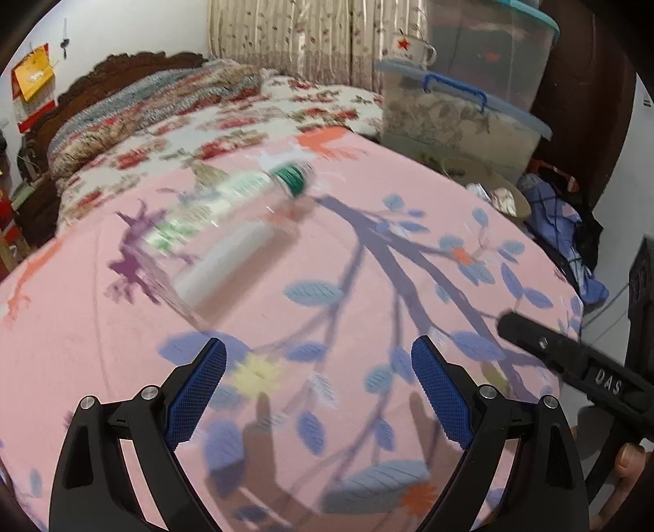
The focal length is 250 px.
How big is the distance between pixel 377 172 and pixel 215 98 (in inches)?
50.69

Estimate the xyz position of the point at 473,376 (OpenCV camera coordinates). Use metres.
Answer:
(0.119, 0.079, 0.158)

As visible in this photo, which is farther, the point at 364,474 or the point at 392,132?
the point at 392,132

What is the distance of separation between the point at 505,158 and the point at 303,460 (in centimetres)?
66.3

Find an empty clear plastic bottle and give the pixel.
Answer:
(229, 233)

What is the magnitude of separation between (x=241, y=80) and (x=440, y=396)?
1.621 meters

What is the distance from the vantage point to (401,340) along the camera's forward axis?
0.587ft

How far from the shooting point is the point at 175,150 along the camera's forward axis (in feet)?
2.046

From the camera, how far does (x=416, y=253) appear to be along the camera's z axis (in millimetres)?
242

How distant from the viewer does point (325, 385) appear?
6.08 inches

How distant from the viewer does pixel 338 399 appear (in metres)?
0.148

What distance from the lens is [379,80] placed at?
103.0 centimetres

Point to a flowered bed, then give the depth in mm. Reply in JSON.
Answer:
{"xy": [213, 119], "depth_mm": 849}

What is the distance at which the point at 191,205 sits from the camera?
17.2cm

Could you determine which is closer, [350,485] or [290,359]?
[350,485]

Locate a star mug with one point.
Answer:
(408,49)

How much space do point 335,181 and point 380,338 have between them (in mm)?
239

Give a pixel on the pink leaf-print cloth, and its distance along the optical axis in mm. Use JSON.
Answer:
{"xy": [368, 262], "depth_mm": 230}

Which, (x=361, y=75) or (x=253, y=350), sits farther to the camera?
(x=361, y=75)

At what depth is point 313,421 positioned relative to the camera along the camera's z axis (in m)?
0.138

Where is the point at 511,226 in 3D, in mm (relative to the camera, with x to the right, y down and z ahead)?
(285, -73, 291)
